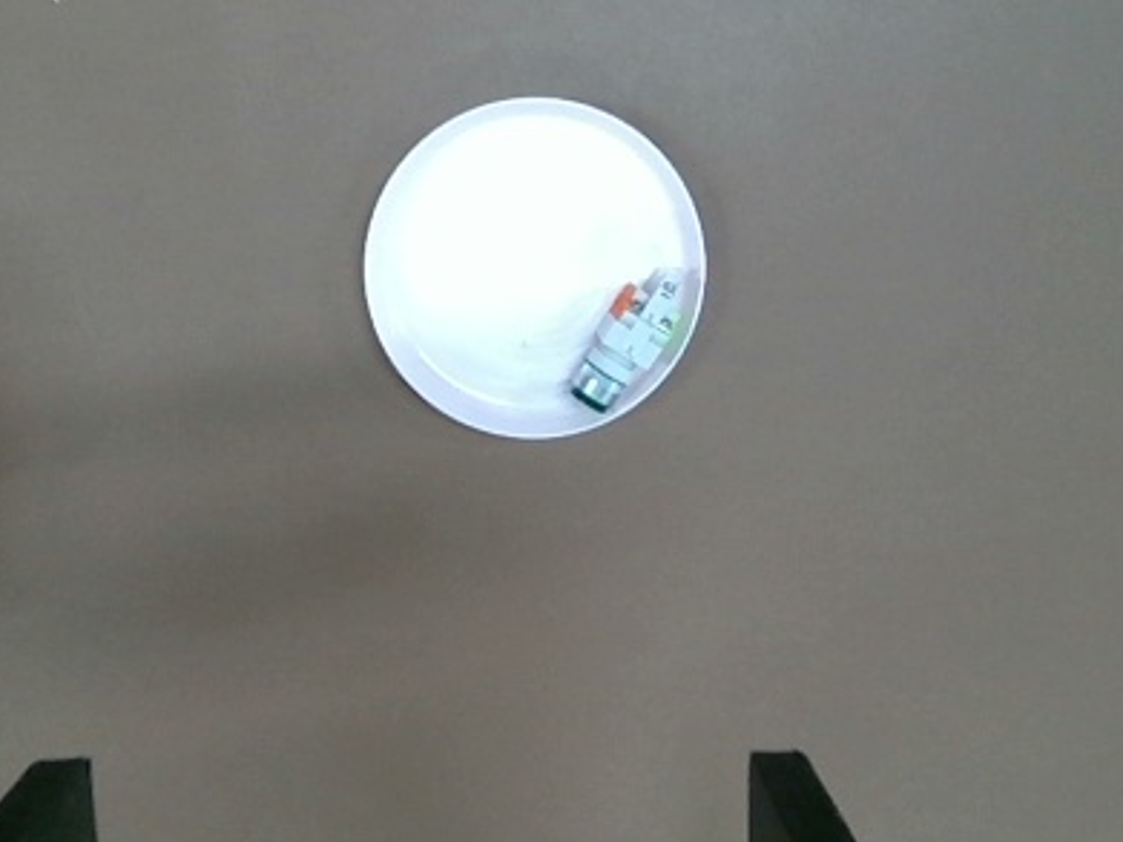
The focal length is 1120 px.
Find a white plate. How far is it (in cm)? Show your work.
Pixel: (529, 208)
Edge pixels: (366, 268), (705, 268)
Apparent span = 705 - 366 = 339 px
Actual span ≈ 18.5 cm
Distance = focal length * actual span / apparent span = 1120 * 18.5 / 339 = 61.1 cm
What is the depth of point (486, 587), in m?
0.65
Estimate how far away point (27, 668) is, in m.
0.67
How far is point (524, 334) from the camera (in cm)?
62.3
